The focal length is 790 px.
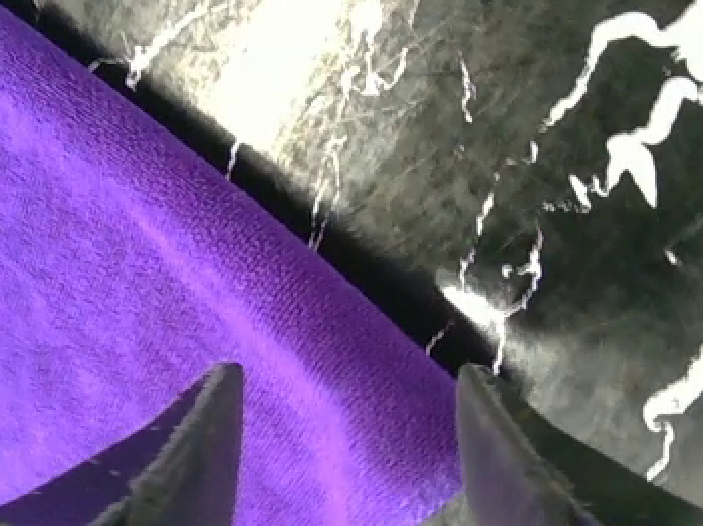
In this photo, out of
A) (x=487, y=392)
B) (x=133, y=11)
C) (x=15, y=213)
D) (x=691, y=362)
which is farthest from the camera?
(x=15, y=213)

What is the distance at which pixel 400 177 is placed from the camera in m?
0.16

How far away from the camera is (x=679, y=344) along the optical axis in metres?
0.15

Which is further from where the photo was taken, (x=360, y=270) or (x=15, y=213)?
(x=15, y=213)

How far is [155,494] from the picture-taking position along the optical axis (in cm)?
8.6

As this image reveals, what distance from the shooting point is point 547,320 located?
16.0 cm

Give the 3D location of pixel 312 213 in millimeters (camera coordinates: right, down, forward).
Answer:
(-9, -11, 173)

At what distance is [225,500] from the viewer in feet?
0.42

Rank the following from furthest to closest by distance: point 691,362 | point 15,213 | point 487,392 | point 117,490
point 15,213
point 691,362
point 487,392
point 117,490

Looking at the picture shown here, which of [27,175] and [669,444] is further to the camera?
[27,175]

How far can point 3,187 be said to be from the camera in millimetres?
194

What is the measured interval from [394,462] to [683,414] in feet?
0.19

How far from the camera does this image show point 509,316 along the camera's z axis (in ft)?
0.54

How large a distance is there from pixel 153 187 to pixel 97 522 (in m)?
0.10

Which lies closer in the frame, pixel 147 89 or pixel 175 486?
pixel 175 486

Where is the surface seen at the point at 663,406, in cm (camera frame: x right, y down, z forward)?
(6.3, 2.9, 15.7)

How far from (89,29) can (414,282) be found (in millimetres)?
93

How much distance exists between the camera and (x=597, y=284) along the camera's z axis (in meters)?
0.15

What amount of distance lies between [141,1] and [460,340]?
100 millimetres

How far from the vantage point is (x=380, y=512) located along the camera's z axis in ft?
0.52

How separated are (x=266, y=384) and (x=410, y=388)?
36 millimetres

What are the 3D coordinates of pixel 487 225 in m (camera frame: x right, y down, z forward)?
(0.027, -0.007, 0.158)

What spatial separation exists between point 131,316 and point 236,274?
0.139ft
